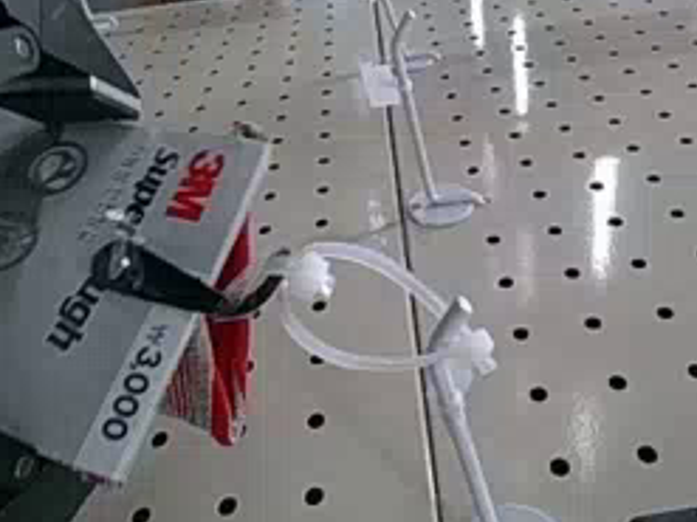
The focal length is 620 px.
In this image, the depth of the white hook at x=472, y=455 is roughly 15 cm.
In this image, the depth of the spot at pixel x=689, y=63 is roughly 38 cm.
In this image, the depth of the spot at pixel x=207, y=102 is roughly 44 cm.
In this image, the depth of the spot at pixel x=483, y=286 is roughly 26 cm.
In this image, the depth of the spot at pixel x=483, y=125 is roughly 36 cm.
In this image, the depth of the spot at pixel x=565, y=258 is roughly 27 cm.
